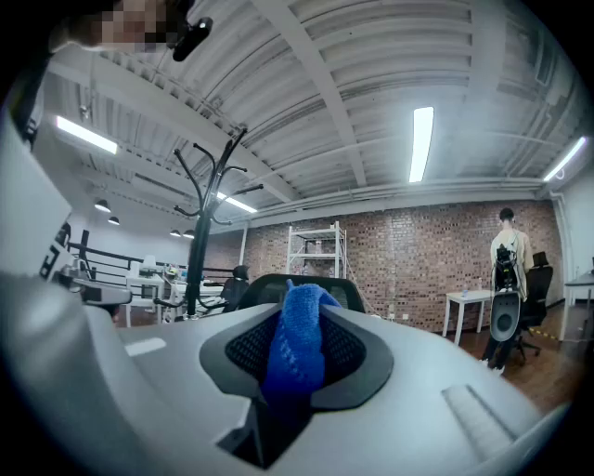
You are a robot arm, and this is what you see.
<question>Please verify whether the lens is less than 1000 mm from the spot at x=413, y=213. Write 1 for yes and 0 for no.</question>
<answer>0</answer>
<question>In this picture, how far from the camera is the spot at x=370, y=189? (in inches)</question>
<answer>It's about 89.6 in away.</answer>
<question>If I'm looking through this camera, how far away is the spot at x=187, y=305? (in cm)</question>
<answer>Close to 38.5 cm.</answer>
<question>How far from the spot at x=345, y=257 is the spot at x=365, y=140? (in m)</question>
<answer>It's about 2.064 m.</answer>
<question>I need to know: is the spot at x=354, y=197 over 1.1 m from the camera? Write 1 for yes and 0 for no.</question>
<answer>1</answer>
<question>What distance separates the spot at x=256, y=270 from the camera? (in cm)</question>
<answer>I'd estimate 392.4 cm.</answer>
